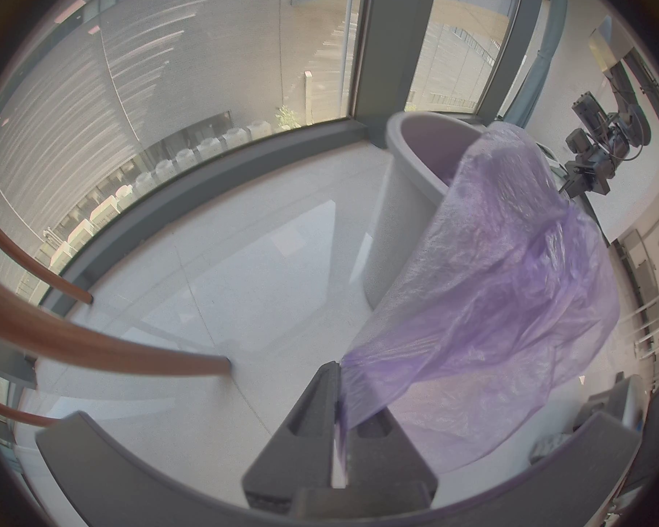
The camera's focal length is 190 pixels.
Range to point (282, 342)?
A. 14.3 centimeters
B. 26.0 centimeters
B
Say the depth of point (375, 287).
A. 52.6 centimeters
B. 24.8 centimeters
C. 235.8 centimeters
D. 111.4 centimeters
B
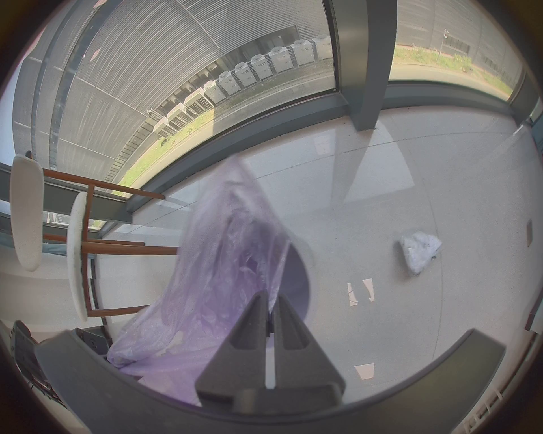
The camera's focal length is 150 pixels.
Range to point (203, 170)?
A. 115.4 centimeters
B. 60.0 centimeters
B
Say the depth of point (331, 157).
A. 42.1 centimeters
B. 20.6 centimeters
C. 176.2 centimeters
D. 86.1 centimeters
A
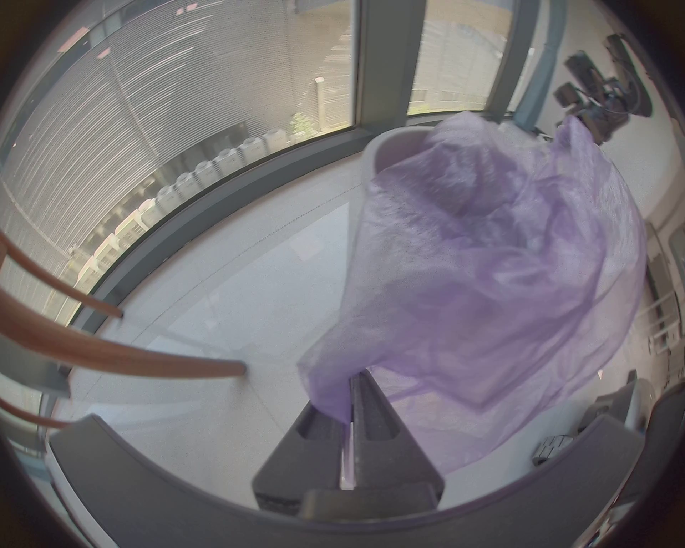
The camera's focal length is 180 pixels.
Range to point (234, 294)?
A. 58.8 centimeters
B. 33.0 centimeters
B
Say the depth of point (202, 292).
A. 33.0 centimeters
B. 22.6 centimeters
A
